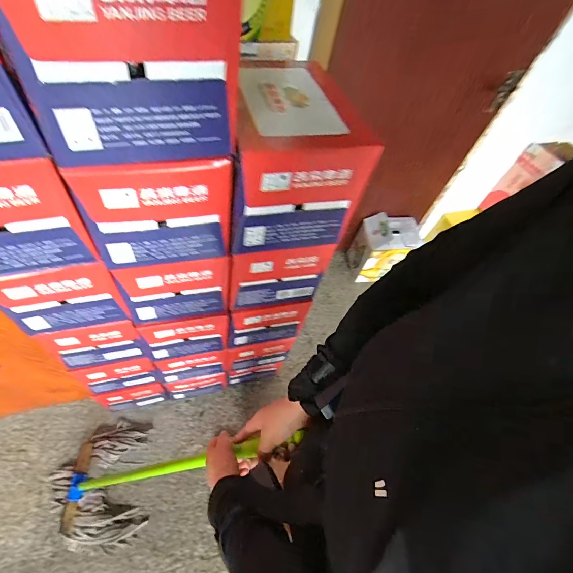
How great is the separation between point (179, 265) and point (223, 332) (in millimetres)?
349

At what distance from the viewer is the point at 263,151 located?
1.550ft

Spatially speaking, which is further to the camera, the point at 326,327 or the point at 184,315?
the point at 326,327

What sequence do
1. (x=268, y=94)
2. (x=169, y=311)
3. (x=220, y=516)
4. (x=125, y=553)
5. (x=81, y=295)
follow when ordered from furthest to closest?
(x=125, y=553), (x=169, y=311), (x=81, y=295), (x=268, y=94), (x=220, y=516)

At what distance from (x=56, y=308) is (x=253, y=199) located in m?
0.51

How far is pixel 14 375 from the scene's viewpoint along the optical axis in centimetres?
89.7

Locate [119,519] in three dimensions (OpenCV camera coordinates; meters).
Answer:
(-0.601, 0.834, 1.066)

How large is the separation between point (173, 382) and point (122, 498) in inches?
18.15

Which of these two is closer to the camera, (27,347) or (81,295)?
(81,295)

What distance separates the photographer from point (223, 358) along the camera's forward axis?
1.08 meters

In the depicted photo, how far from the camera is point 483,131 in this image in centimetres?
162.3

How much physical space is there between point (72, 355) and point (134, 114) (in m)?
0.75

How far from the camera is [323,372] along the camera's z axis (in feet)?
1.41

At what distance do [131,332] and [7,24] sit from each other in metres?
0.67

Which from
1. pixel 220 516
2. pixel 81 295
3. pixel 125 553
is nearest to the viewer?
pixel 220 516

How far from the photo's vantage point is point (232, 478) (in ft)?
1.44

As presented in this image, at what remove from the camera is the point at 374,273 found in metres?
1.86

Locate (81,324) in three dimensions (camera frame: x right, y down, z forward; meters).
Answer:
(-0.504, 0.093, 0.727)

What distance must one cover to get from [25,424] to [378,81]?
1.86m

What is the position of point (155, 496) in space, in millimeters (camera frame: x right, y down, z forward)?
(-495, 788, 1134)

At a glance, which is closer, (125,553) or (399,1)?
(399,1)

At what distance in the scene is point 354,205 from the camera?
2.056 feet

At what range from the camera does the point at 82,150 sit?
0.38 meters
